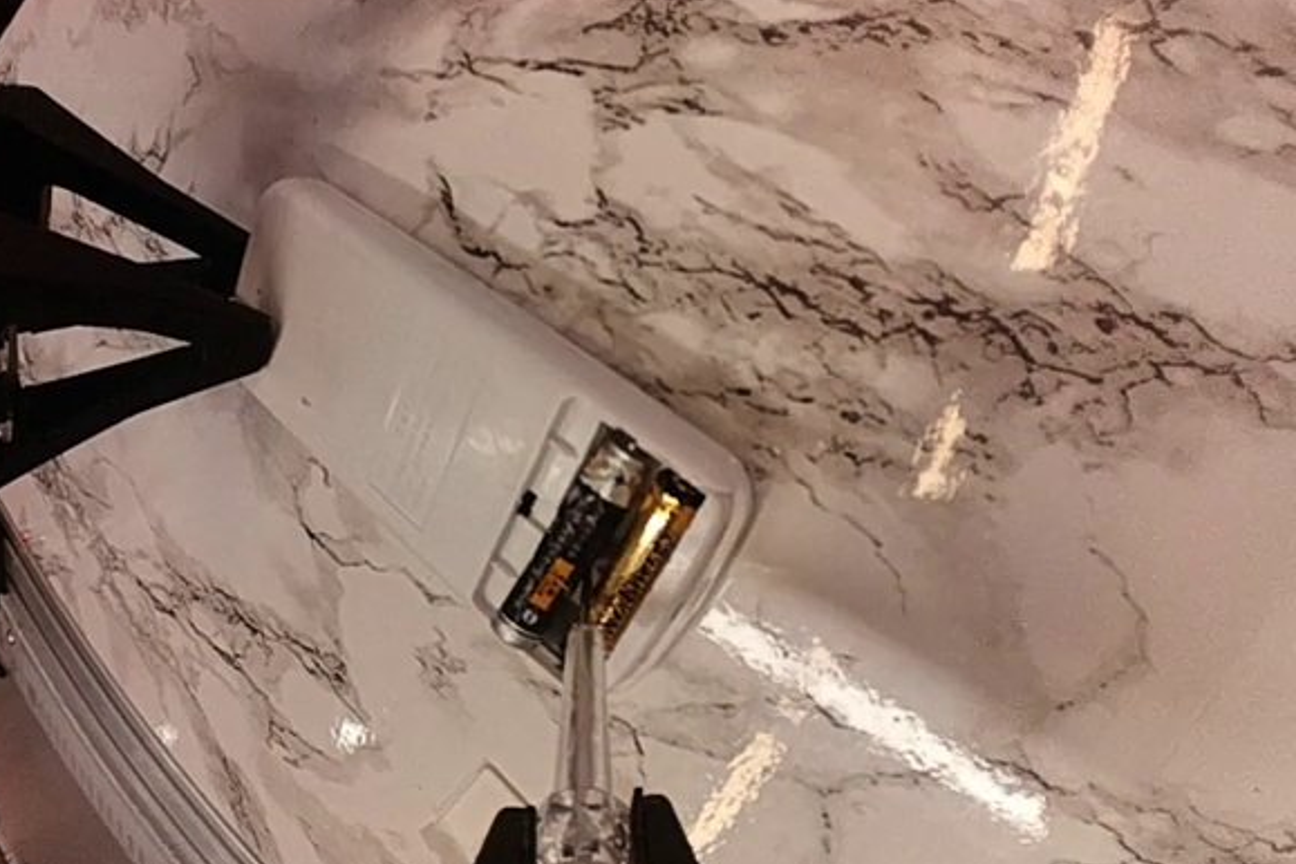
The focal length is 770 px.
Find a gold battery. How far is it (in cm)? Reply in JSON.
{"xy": [672, 500], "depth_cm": 12.4}
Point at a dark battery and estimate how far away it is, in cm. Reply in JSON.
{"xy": [592, 515], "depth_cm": 13.1}
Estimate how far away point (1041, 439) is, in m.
0.104
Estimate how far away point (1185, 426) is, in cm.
9.1
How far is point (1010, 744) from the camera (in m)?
0.111
